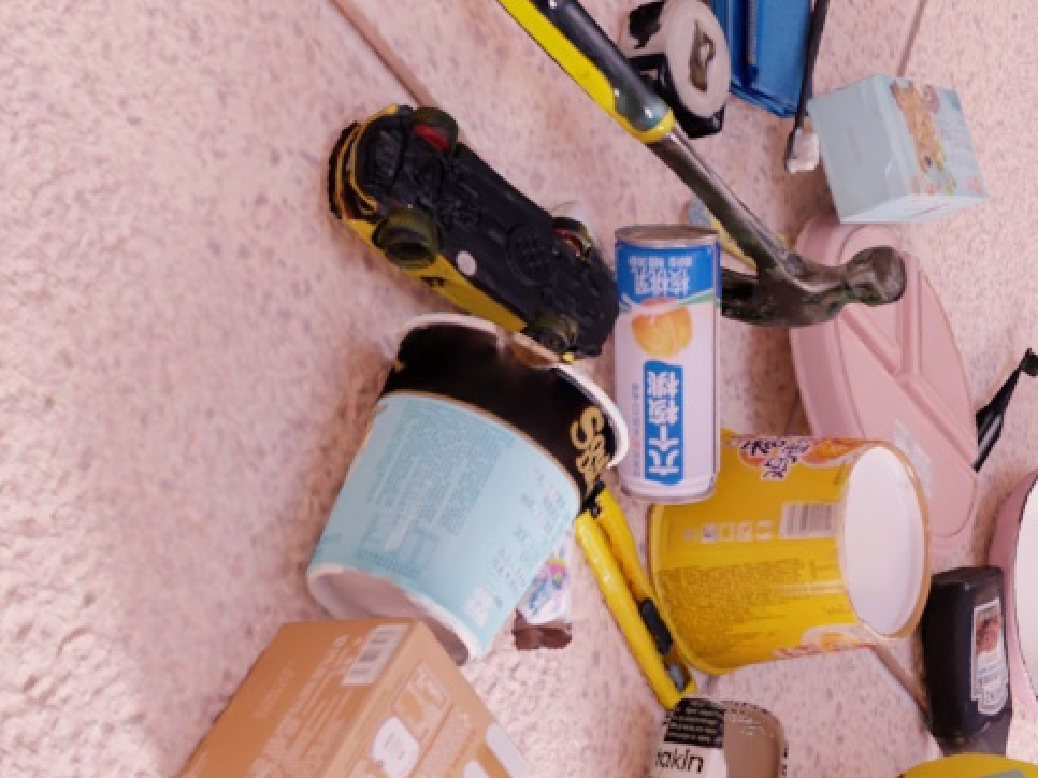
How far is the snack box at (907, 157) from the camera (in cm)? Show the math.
Opposite edges: (872, 75), (918, 222)
Actual size ≈ 9.4 cm
Apparent size = √((918 − 872)² + (222 − 75)²) = 154 px
Focal length ≈ 1970 px
Distance from the camera = focal length × actual size ÷ apparent size = 1970 × 9.4 ÷ 154 = 120.2 cm
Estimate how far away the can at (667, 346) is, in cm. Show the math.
Opposite edges: (668, 225), (665, 502)
Actual size ≈ 13.9 cm
Apparent size = √((668 − 665)² + (502 − 225)²) = 277 px
Distance from the camera = focal length × actual size ÷ apparent size = 1970 × 13.9 ÷ 277 = 98.9 cm
